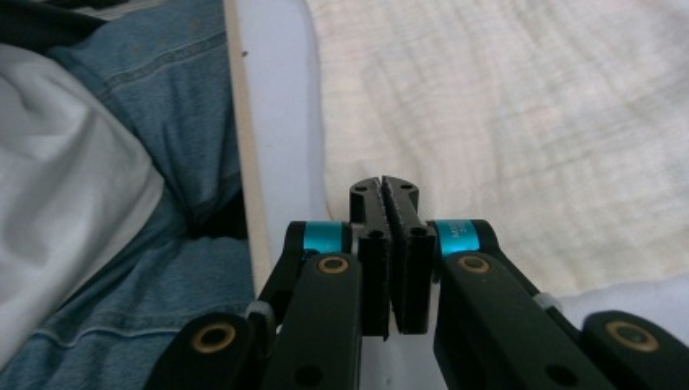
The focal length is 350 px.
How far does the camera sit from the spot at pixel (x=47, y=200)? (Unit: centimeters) 20.2 cm.
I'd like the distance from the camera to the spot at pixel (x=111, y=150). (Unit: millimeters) Around 240 mm.
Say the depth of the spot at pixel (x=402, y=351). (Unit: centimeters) Estimated at 8.3 cm.
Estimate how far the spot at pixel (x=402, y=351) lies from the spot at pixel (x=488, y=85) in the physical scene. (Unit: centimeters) Approximately 10.2 cm.
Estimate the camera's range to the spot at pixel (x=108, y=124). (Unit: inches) It's 9.8 in away.
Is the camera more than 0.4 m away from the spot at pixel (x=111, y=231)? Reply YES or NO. NO.
